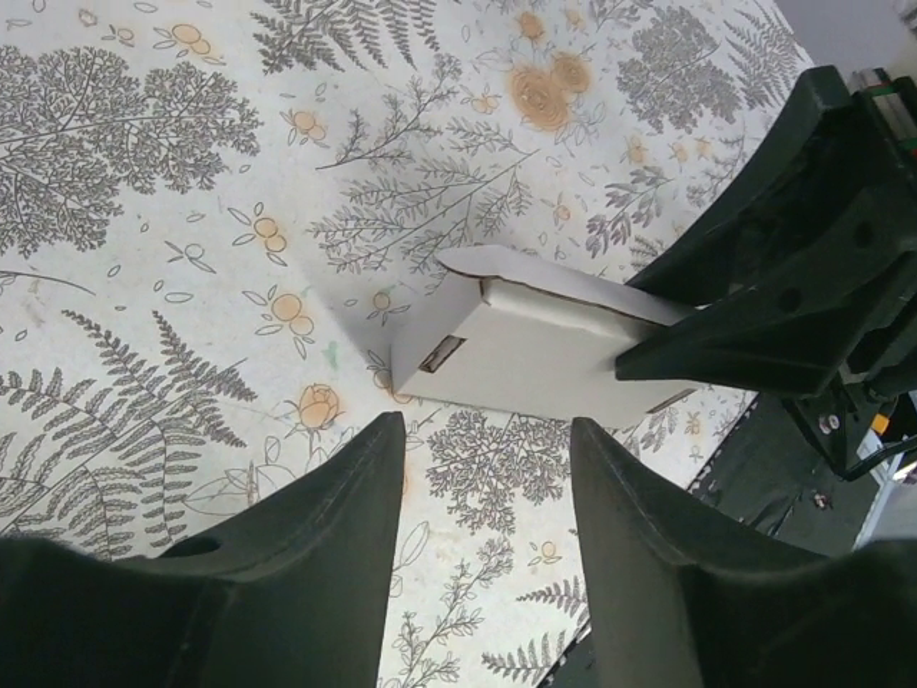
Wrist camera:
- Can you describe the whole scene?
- A white surface printed with dark fern and leaf drawings and orange-yellow round shapes fills most of the view. A black gripper reaches in from the right and holds a white box-like object with a raised flap. Two dark gripper fingers are visible along the bottom edge, and a dark area lies beyond the surface at the lower right.
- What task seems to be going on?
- A robotic gripper seems to be handling a white box, perhaps opening or closing its lid.
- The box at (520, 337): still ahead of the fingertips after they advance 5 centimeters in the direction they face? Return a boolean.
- true
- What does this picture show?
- A black robotic gripper holds a white box-like object over a surface covered with a printed pattern of ferns, leaves and round orange-yellow shapes.
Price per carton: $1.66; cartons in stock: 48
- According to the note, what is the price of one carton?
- $1.66
